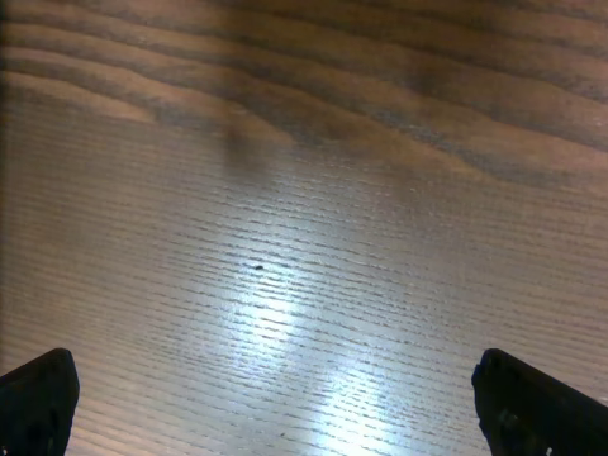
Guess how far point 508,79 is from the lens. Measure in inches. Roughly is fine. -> 6 in
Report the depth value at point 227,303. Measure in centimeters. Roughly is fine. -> 19 cm
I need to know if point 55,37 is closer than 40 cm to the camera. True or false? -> true
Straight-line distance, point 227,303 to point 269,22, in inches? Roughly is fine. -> 5 in
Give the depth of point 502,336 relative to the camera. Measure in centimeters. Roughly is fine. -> 18 cm
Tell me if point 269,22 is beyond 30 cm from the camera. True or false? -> false
